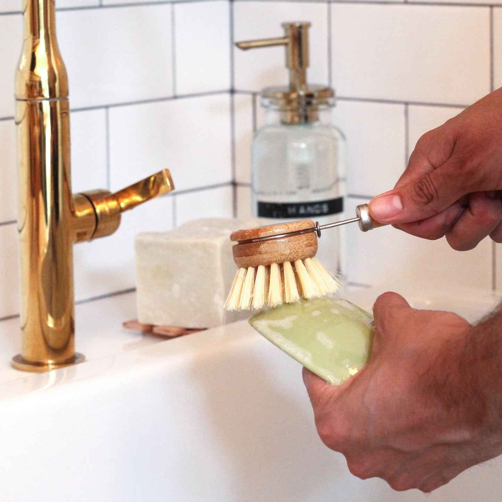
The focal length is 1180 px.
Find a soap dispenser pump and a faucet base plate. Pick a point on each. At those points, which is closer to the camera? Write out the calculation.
Soap dispenser pump: at (298, 146), depth: about 95.0 cm
Faucet base plate: at (43, 366), depth: about 80.0 cm
Comparison: 80.0 < 95.0
Closer to the camera: faucet base plate
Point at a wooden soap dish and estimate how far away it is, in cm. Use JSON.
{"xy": [160, 330], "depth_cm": 87.0}
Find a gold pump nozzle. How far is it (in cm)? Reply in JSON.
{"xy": [297, 88], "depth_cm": 93.7}
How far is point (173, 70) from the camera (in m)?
0.996
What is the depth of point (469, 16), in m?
0.894
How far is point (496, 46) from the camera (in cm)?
88.4
